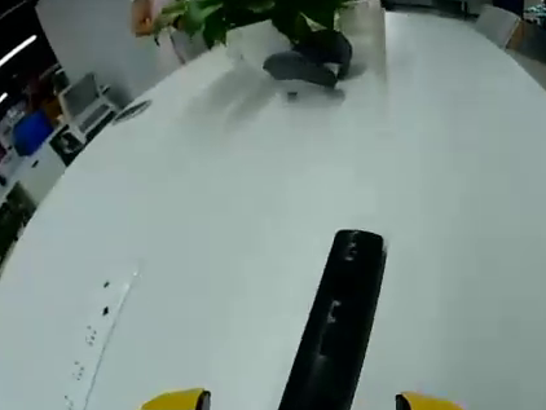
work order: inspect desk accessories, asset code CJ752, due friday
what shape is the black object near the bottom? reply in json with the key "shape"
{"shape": "long and narrow with rounded corners"}
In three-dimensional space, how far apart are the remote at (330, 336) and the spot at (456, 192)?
about 17.8 centimeters
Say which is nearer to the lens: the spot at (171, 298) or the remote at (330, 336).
the remote at (330, 336)
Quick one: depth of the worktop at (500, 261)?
about 15.7 centimeters
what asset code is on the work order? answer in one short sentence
the asset code is CJ752.
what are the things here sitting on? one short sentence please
they're on a smooth white table.
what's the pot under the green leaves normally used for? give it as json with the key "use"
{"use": "holding a plant"}
